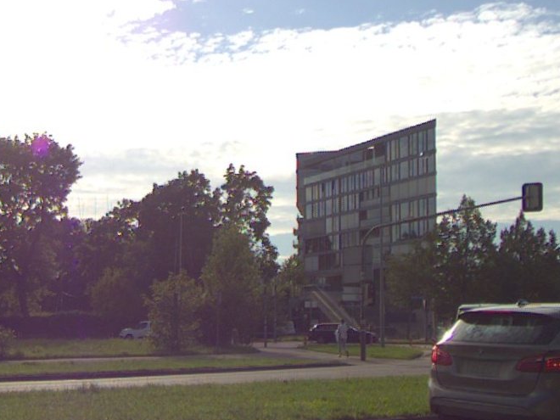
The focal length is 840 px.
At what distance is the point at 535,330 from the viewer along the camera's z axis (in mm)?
9592

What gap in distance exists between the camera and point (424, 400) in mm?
10309

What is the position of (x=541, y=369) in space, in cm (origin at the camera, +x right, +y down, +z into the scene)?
(265, 163, 951)

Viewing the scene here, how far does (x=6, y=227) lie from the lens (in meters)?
75.6

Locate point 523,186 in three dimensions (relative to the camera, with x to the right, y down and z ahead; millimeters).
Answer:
(8309, -693, 32677)

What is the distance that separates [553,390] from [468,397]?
32.7 inches

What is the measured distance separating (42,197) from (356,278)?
47449 millimetres

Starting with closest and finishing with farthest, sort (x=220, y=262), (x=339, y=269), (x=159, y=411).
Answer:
(x=159, y=411), (x=339, y=269), (x=220, y=262)

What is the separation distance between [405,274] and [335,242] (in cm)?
4089

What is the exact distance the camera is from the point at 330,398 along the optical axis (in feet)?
36.5

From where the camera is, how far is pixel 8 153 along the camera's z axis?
76970mm

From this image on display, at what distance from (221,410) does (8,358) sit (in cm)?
1888

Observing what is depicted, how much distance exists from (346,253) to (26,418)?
30.0 meters

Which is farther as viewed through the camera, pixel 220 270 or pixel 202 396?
pixel 220 270

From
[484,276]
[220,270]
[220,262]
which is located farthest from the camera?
[484,276]

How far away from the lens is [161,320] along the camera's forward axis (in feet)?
122

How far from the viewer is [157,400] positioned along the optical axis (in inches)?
402

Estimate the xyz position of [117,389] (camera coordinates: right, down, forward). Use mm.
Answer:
(-2328, 2493, 11877)

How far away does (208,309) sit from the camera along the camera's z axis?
41.6 metres

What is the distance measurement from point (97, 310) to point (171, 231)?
10.4 meters

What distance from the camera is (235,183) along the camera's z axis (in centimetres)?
7899

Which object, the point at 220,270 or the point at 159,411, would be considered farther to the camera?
the point at 220,270

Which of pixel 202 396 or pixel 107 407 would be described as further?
pixel 202 396
